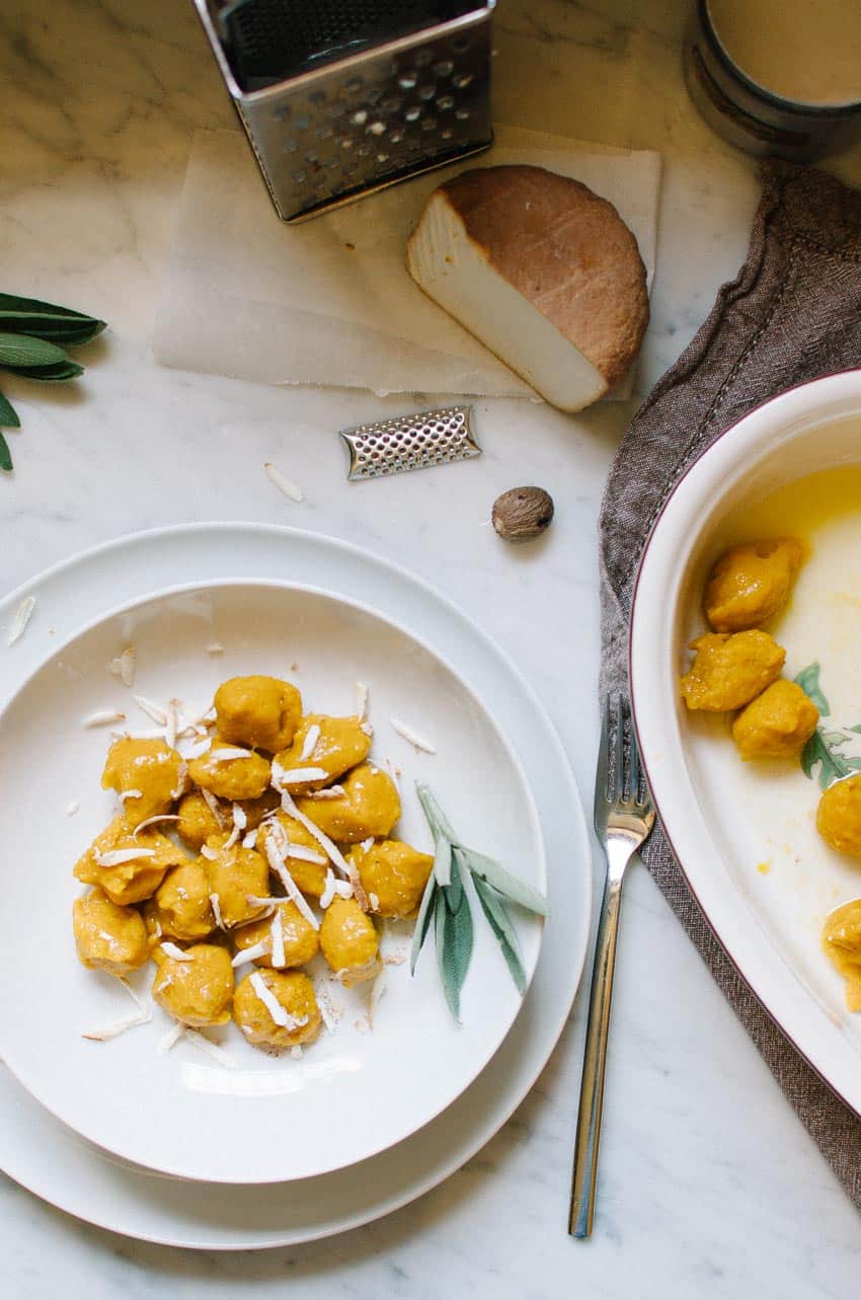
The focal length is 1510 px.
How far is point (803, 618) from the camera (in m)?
0.563
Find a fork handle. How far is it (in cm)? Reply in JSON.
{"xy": [594, 1061], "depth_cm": 56.8}
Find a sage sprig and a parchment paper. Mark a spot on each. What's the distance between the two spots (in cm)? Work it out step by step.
Sage sprig: at (459, 906), depth ≈ 54.6 cm
Parchment paper: at (348, 275), depth ≈ 58.4 cm
Difference across the image ≈ 24.2 cm
Depth difference = 58.4 - 54.6 = 3.8 cm
Straight-line distance = sqrt(difference across the image^2 + depth difference^2) = sqrt(24.2^2 + 3.8^2) = 24.5 cm
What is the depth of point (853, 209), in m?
0.570
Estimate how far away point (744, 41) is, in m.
0.563
